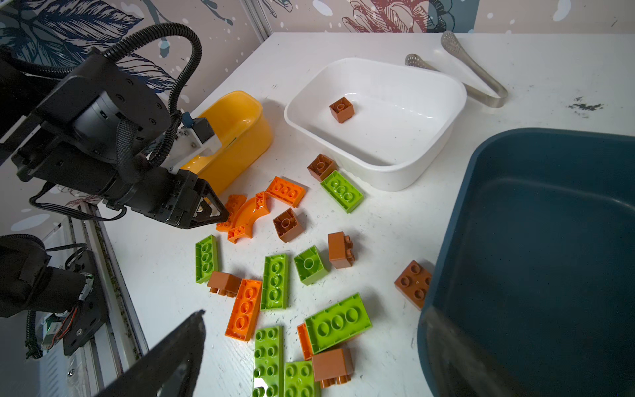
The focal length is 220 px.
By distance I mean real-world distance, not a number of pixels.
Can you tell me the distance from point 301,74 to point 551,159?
485 mm

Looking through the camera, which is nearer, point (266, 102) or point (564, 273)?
point (564, 273)

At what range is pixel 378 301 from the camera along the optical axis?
244 mm

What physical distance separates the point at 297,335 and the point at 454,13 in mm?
573

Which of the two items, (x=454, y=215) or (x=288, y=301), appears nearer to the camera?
(x=454, y=215)

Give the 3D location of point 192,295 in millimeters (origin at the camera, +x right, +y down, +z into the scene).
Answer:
(-185, 142, 332)

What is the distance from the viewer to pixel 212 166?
1.251ft

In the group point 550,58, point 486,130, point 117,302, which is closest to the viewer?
point 486,130

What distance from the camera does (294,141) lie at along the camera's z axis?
16.93 inches

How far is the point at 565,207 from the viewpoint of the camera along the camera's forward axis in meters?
0.224

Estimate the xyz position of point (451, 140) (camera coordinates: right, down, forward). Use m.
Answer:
(0.189, -0.071, 0.313)

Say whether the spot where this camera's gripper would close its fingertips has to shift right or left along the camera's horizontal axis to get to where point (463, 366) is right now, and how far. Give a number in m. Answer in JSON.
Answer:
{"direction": "right", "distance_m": 0.047}

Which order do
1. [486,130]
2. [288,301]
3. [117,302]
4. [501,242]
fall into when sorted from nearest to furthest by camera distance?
1. [501,242]
2. [288,301]
3. [486,130]
4. [117,302]

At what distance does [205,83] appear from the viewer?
28.31 inches

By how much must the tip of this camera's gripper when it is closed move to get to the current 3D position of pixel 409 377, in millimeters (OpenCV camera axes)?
(86, 107, 110)

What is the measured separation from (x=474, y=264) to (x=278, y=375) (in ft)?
0.748

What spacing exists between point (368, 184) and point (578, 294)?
220 millimetres

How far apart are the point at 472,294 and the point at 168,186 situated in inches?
14.16

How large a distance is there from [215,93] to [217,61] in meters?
0.129

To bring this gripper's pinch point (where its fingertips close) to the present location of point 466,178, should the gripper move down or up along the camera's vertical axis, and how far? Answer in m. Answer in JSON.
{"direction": "up", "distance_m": 0.064}

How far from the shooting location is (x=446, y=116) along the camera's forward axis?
1.013 feet

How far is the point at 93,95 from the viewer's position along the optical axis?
17.5 cm

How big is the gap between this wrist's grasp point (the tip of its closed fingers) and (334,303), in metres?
0.179

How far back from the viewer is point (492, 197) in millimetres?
252

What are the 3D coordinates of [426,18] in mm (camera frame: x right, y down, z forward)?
(224, -335, 454)

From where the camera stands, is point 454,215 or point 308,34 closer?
point 454,215

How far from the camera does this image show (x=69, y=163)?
0.665 ft
